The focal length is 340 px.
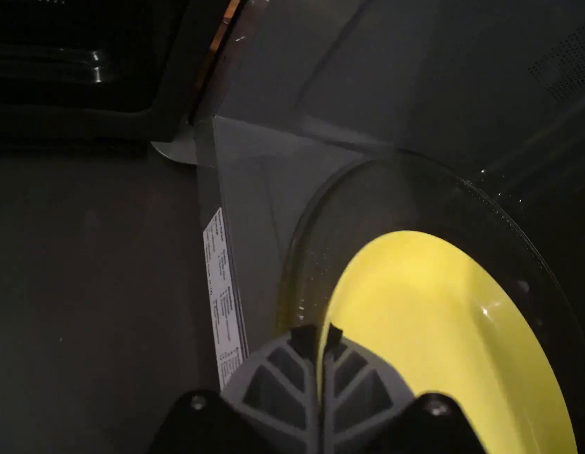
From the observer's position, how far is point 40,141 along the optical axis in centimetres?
17.4

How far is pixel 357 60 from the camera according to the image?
0.595ft

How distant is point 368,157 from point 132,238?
0.158 m

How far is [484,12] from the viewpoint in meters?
0.166

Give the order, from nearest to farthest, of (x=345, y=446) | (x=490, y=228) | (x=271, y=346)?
(x=345, y=446)
(x=271, y=346)
(x=490, y=228)

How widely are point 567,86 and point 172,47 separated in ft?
0.922

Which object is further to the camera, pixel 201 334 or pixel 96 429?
pixel 201 334

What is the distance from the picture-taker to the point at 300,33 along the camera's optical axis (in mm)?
160

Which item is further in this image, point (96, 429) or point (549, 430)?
point (549, 430)

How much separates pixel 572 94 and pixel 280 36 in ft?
0.801

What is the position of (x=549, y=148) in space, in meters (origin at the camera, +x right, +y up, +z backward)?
(0.244, 0.077, -0.292)

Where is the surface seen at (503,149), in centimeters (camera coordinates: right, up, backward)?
(19.7, 7.4, -29.6)

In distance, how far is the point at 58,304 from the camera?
0.483 ft

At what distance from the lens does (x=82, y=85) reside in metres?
0.150

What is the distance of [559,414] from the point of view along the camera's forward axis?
0.164m

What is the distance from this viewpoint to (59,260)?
0.157 metres

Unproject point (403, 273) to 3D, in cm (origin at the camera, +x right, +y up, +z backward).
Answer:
(6.1, -2.5, -18.4)

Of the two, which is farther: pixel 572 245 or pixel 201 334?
pixel 572 245

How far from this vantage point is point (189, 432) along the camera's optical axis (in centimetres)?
6.7

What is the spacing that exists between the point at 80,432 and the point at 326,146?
204 mm

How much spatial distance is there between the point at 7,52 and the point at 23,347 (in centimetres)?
12.6

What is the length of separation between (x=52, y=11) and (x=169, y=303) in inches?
5.60

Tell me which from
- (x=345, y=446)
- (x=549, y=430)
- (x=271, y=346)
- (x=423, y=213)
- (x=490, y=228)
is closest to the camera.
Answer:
(x=345, y=446)
